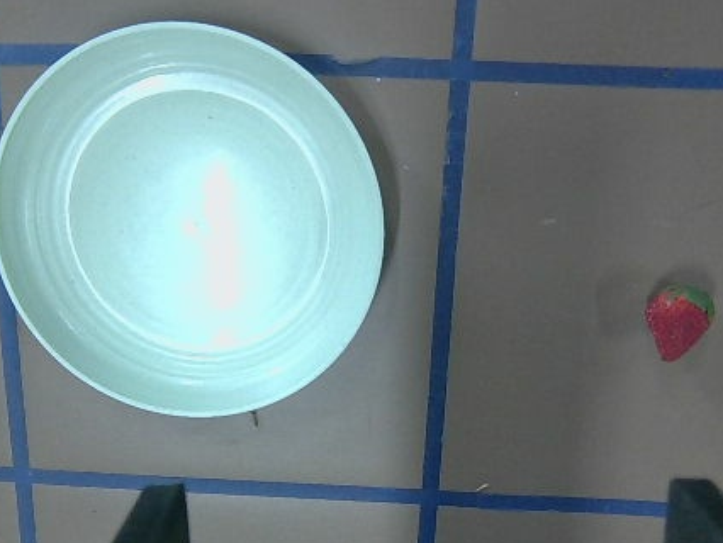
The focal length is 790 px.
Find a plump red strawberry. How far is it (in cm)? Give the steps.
Position in the image: (681, 309)
Endpoints: (655, 339), (701, 292)
Apparent size = sqrt((701 - 655)^2 + (339 - 292)^2) = 66 px
Actual size ≈ 3.4 cm
Depth = focal length * actual size / apparent size = 790 * 3.4 / 66 = 40.7 cm
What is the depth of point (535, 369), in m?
0.435
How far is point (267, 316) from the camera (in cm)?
42.5
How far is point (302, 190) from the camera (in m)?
0.406
